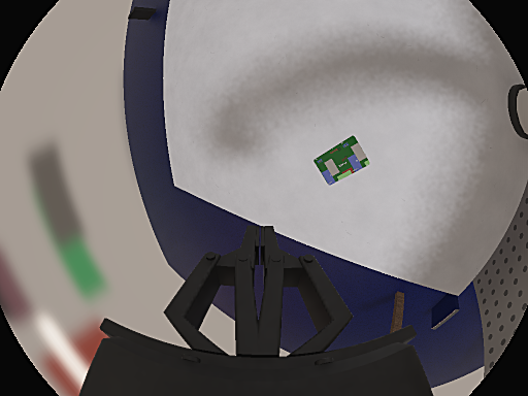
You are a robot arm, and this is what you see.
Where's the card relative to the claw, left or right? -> right
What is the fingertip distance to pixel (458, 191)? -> 323 millimeters
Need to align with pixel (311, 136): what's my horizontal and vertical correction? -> right by 86 millimeters and up by 47 millimeters
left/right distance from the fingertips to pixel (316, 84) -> right by 88 millimeters
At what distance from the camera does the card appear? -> 272 millimeters
